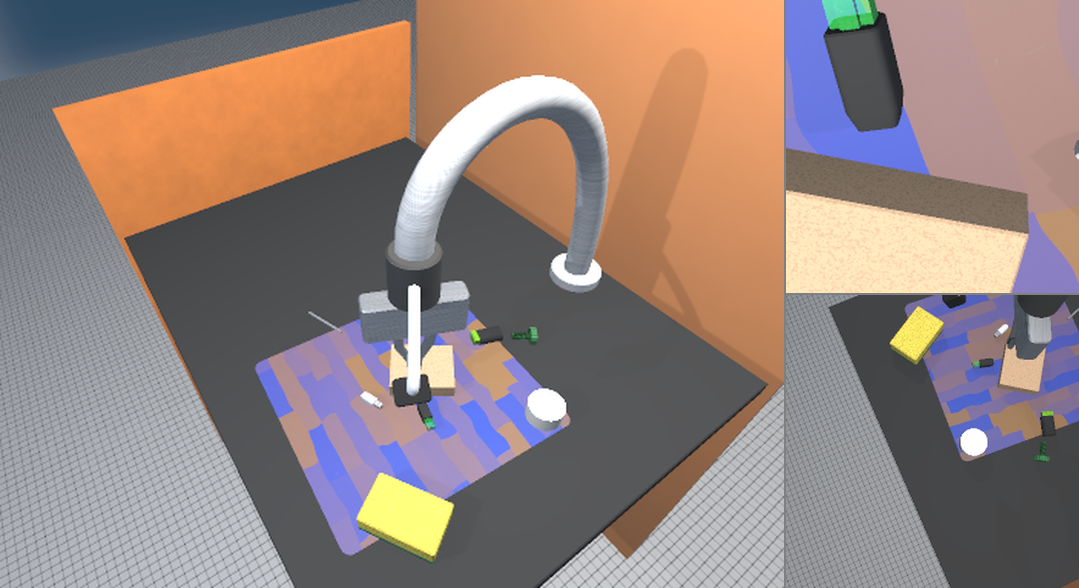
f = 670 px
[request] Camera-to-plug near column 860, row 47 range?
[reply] 17.6 cm from the camera.
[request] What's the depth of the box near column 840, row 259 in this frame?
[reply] Estimated at 20.1 cm.
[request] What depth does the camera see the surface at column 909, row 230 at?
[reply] It's roughly 19.3 cm from the lens.
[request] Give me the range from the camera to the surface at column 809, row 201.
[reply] It's about 19.1 cm away.
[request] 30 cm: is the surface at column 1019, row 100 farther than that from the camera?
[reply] no
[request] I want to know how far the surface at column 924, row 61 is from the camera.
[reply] Somewhere near 19.2 cm.
